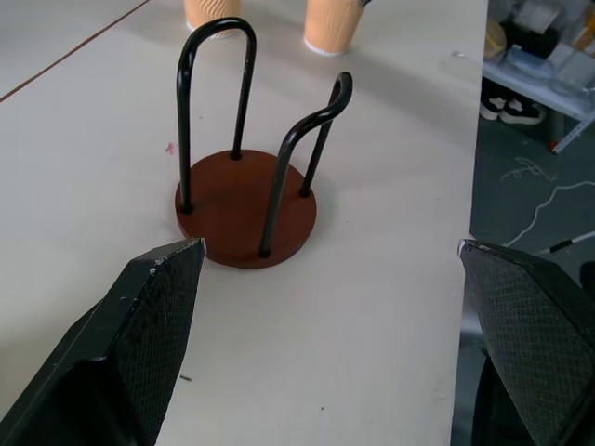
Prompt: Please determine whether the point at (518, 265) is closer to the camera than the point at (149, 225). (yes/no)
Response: yes

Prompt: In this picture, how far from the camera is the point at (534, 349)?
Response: about 71 millimetres

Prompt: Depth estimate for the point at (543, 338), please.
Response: about 68 millimetres

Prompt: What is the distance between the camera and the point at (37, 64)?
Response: about 313 millimetres

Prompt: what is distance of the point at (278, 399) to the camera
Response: about 210 millimetres

